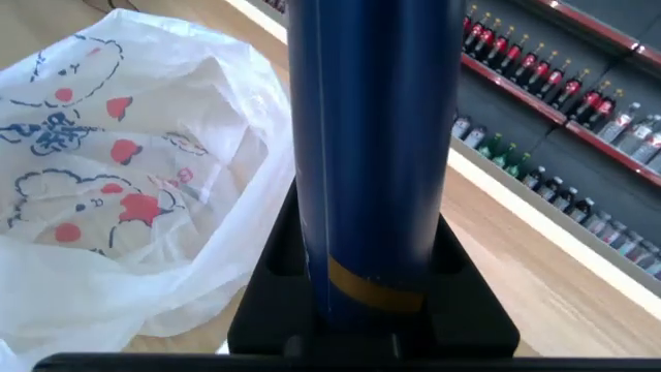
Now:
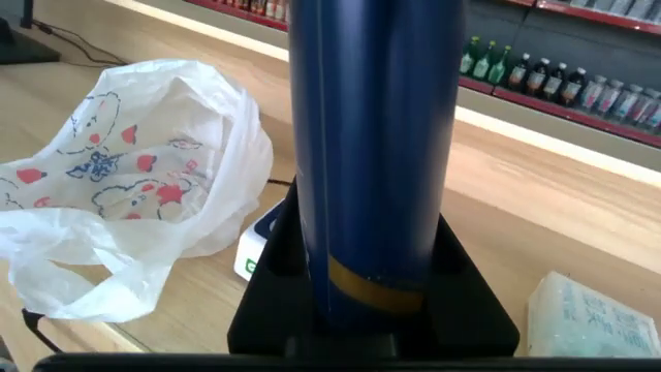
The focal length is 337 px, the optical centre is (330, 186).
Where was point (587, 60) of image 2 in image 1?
[596, 193]
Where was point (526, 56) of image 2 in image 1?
[541, 169]
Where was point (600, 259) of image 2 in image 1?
out of view
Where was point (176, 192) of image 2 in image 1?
[149, 209]
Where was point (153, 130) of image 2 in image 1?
[151, 112]
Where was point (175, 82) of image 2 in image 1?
[207, 62]
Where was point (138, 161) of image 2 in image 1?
[115, 146]
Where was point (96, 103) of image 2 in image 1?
[86, 48]
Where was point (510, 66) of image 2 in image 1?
[524, 173]
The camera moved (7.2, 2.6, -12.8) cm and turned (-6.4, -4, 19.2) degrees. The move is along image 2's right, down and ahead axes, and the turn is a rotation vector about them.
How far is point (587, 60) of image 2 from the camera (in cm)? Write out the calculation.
Same point in image 1: (596, 193)
Lens distortion: small
Corrected for the turn = (596, 193) rotated by (6.4, 4, -19.2) degrees = (622, 56)
Shift in x = 622 − 587 = 35 px
Pixels from centre = 622 − 330 = 292 px
Depth = (focal length × move right − pixels from centre × move ahead) / shift = (337 × 7.2 − 292 × (-12.8)) / 35 = (2426.4 − (-3737.6)) / 35 = 6164 / 35 = 176.1 cm
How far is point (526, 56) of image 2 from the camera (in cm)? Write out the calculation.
Same point in image 1: (541, 169)
Lens distortion: small
Corrected for the turn = (541, 169) rotated by (6.4, 4, -19.2) degrees = (555, 52)
Shift in x = 555 − 526 = 29 px
Pixels from centre = 555 − 330 = 225 px
Depth = (focal length × move right − pixels from centre × move ahead) / shift = (337 × 7.2 − 225 × (-12.8)) / 29 = (2426.4 − (-2880)) / 29 = 5306.4 / 29 = 183.0 cm
